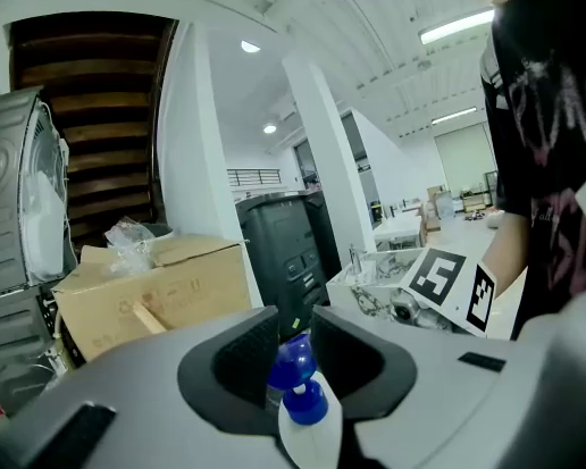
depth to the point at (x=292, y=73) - 1.138 m
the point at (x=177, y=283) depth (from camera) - 0.374 m
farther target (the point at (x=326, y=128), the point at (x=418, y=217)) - the point at (x=418, y=217)
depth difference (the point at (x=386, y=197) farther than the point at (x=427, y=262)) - 4.862 m
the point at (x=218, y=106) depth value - 3.634 m
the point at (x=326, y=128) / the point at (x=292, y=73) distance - 0.681 m
